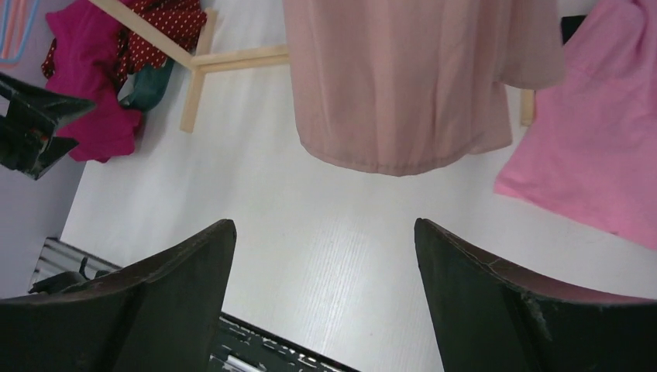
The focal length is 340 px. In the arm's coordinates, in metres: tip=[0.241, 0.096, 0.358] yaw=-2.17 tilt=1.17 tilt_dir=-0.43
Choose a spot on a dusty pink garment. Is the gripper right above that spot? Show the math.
Dusty pink garment: at (438, 52)
Going straight down, the gripper lands at: (420, 256)
Error right in the picture ≈ 0.056 m
Error up in the picture ≈ 0.066 m
Picture right, in the arm's axes = (cos(yaw), sin(yaw)) = (cos(-2.17), sin(-2.17)) = (-0.564, -0.826)
Picture up, in the arm's axes = (-sin(yaw), cos(yaw)) = (0.826, -0.564)
Move = error right · picture right + error up · picture up = 0.056 · (-0.564, -0.826) + 0.066 · (0.826, -0.564) = (0.023, -0.083) m
New position = tip + move = (0.241, 0.096) + (0.023, -0.083) = (0.264, 0.013) m
Length of the move = √(0.023² + (-0.083)²) = 0.086 m
Lined up (within 0.02 m)? 0.086 ≥ 0.02, so no
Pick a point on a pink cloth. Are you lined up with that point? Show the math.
Pink cloth: at (580, 170)
Going straight down, the gripper lands at: (420, 256)
Error right in the picture ≈ 0.198 m
Error up in the picture ≈ 0.098 m
Picture right, in the arm's axes = (cos(yaw), sin(yaw)) = (cos(-2.17), sin(-2.17)) = (-0.564, -0.826)
Picture up, in the arm's axes = (-sin(yaw), cos(yaw)) = (0.826, -0.564)
Move = error right · picture right + error up · picture up = 0.198 · (-0.564, -0.826) + 0.098 · (0.826, -0.564) = (-0.031, -0.219) m
New position = tip + move = (0.241, 0.096) + (-0.031, -0.219) = (0.210, -0.123) m
Length of the move = √((-0.031)² + (-0.219)²) = 0.221 m
Lined up (within 0.02 m)? 0.221 ≥ 0.02, so no
